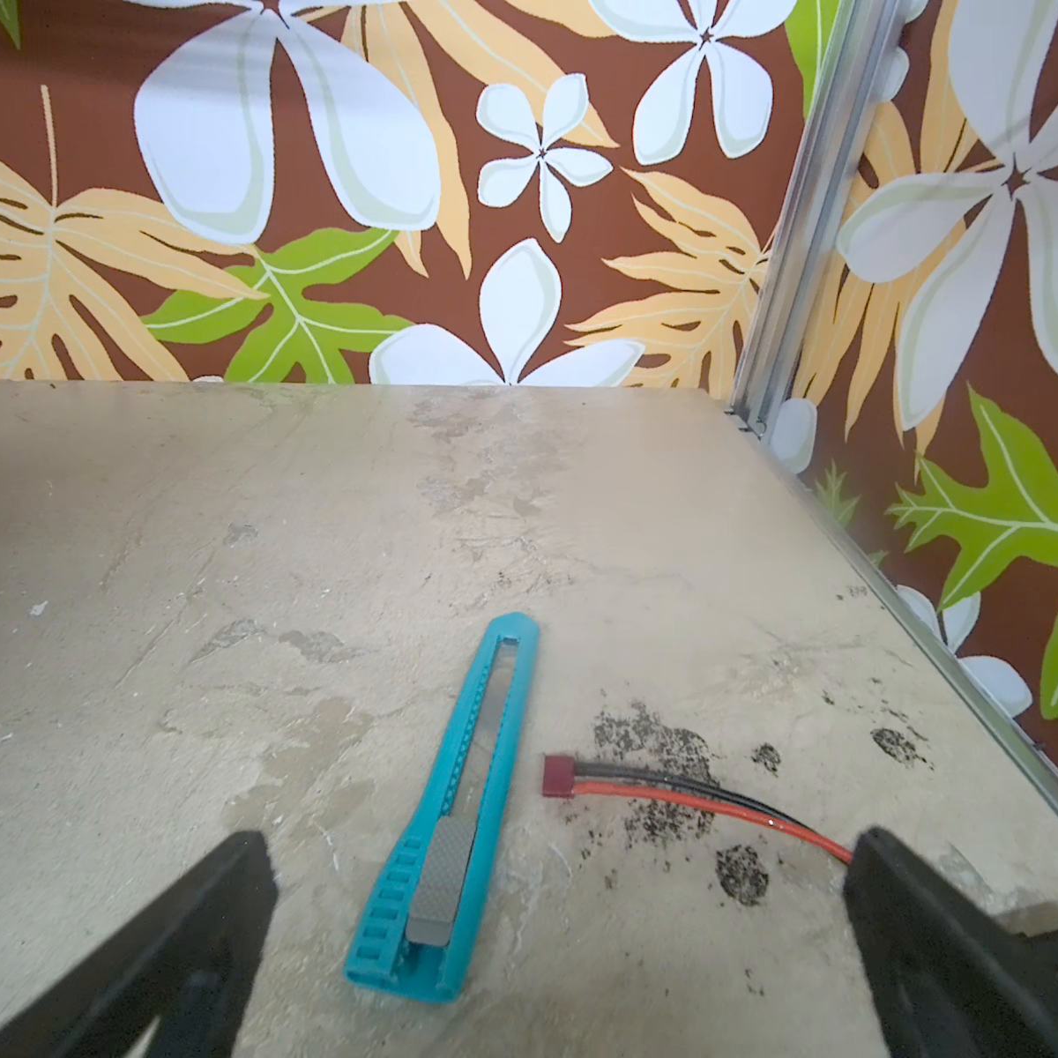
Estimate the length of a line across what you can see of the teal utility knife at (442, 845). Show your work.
Physical size ≈ 13.8 cm
Edge pixels: (398, 994), (512, 613)
Size in pixels = √((512 - 398)² + (994 - 613)²) = 398 px
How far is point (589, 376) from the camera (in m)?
0.520
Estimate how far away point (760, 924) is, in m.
0.193
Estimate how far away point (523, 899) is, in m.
0.191
